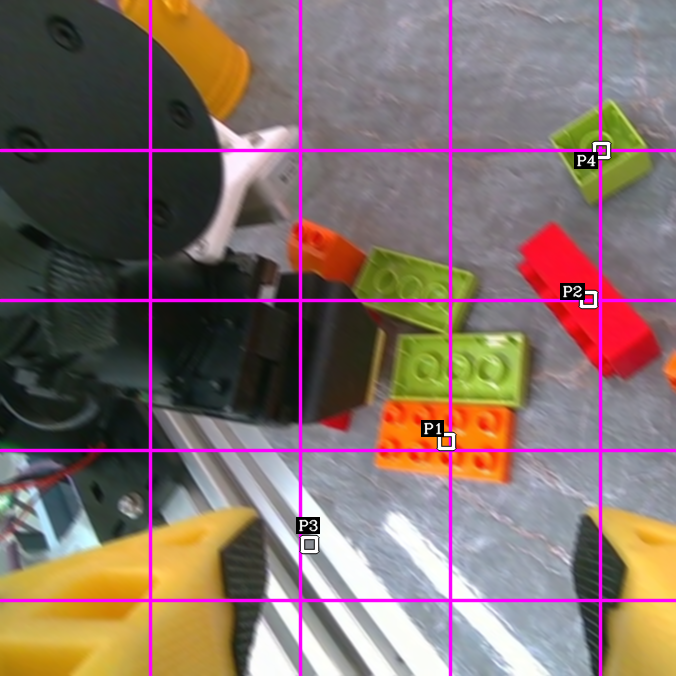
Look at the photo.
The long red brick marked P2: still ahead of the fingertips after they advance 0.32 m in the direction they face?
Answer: No
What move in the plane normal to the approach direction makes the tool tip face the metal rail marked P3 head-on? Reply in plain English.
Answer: To face the metal rail marked P3 head-on, the hand should translate 0.054 m to the left and 0.152 m down.
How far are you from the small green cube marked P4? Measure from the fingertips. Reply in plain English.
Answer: Distance from the claw tips to the small green cube marked P4 is estimated at 0.217 m.
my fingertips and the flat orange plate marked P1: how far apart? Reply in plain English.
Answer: Measured from the fingertips, the flat orange plate marked P1 is 0.163 m away.
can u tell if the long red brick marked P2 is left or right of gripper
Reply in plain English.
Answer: In this image, the long red brick marked P2 sits on the gripper's right.
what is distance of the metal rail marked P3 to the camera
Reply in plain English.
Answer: The distance between the lens and the metal rail marked P3 is 0.283 m.
